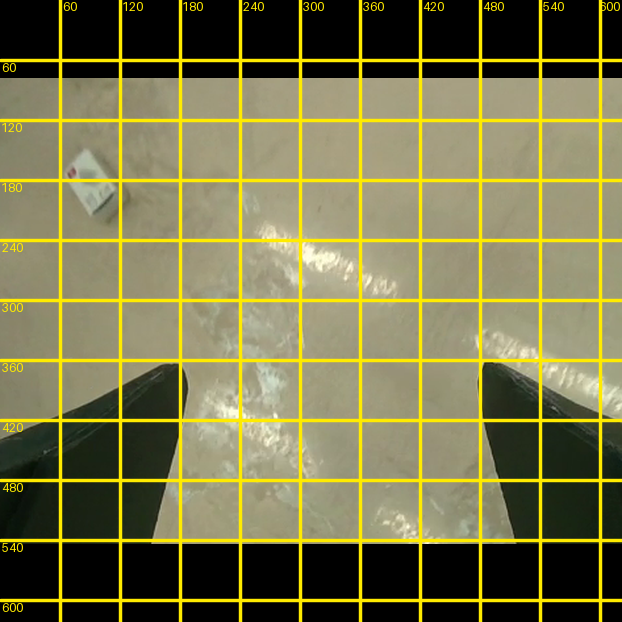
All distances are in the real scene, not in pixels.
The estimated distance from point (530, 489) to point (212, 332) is 11.3 inches.
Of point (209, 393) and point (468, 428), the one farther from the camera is point (209, 393).
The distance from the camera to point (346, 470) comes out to 12.6 inches.
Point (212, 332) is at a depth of 14.6 inches.
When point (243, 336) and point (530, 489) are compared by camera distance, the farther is point (243, 336).
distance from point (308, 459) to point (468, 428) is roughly 4.0 inches
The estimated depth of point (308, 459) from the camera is 13.0 inches.
